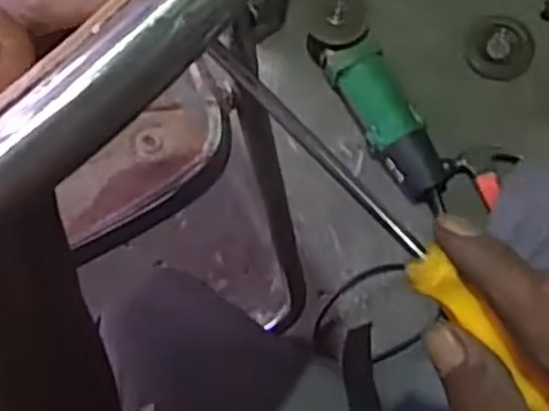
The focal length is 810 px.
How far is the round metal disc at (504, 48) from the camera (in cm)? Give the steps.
Endpoints: (465, 48), (535, 48)
True span ≈ 8.6 cm
Span in pixels = 535 − 465 = 70 px
Depth = focal length × true span ÷ span in pixels = 810 × 8.6 ÷ 70 = 99.5 cm
